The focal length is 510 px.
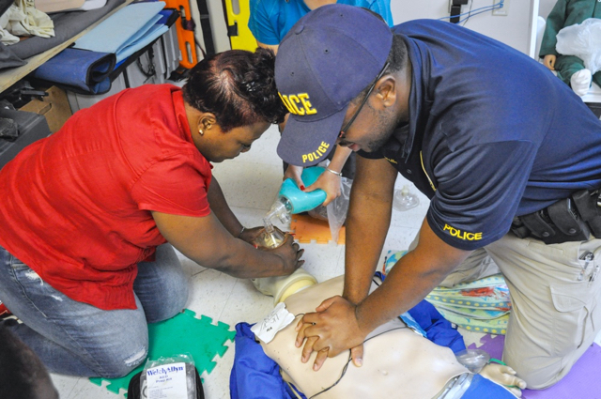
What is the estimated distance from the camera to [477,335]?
194cm

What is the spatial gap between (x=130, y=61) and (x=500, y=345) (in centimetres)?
248

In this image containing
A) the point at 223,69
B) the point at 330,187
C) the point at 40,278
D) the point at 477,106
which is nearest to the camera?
the point at 477,106

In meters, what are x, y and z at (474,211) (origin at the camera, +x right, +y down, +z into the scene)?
(0.36, 0.03, 1.06)

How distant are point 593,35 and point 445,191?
97.2 inches

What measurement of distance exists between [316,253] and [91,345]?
1001 mm

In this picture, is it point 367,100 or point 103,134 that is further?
point 103,134

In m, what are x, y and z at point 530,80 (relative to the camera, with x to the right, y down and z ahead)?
(0.48, -0.25, 1.07)

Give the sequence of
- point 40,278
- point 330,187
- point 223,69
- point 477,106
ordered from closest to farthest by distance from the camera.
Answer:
point 477,106 → point 223,69 → point 40,278 → point 330,187

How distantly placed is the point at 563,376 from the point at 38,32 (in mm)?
2905

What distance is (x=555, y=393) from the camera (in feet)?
5.69

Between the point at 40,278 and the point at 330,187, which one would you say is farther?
the point at 330,187

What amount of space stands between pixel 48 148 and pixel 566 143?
1363 mm

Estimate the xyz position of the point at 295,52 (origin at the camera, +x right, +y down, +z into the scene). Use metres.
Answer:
(-0.01, -0.29, 1.02)

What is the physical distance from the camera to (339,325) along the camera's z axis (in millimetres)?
1479

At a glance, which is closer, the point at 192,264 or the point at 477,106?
the point at 477,106

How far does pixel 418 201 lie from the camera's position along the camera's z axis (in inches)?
99.4

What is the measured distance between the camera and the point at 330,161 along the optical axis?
2266mm

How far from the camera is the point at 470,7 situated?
325cm

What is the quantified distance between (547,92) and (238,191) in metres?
1.82

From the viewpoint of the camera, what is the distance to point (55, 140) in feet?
4.80

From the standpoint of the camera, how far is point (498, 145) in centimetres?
99

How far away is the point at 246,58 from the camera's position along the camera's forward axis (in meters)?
1.35
